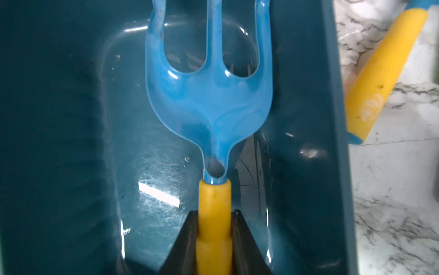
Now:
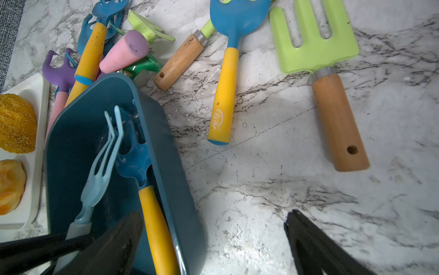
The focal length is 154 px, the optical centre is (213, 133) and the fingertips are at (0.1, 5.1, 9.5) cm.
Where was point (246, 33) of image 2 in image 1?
out of view
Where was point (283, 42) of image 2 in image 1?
out of view
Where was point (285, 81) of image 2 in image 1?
[429, 93]
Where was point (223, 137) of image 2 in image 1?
[365, 135]
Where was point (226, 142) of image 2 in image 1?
[361, 143]
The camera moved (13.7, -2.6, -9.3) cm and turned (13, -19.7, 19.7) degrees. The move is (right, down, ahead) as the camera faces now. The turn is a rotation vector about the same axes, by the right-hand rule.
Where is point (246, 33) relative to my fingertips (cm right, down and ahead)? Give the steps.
Same point in image 1: out of view, so can't triangulate
Depth: about 18.2 cm
Right of the camera: about 3.8 cm
Down from the camera: about -11.0 cm
Offset = (right, down, depth) - fingertips = (3.8, -11.0, 18.2) - (0.1, 5.1, 9.5) = (3.7, -16.1, 8.7) cm
Between the fingers? no
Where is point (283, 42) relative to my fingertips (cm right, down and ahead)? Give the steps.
Same point in image 1: out of view, so can't triangulate
Depth: about 17.2 cm
Right of the camera: about 7.8 cm
Down from the camera: about -9.5 cm
Offset = (right, down, depth) - fingertips = (7.8, -9.5, 17.2) - (0.1, 5.1, 9.5) = (7.7, -14.6, 7.7) cm
Between the fingers? no
